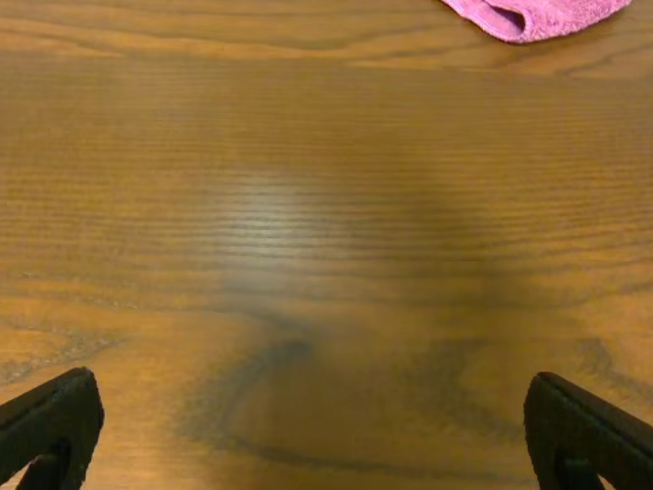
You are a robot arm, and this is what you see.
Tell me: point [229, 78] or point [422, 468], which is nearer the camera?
Point [422, 468].
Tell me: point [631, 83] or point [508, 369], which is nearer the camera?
Point [508, 369].
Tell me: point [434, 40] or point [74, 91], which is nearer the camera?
Point [74, 91].
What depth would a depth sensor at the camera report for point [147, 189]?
21.8 cm.
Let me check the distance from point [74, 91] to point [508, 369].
26.9 cm.
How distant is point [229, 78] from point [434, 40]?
14.3 cm.
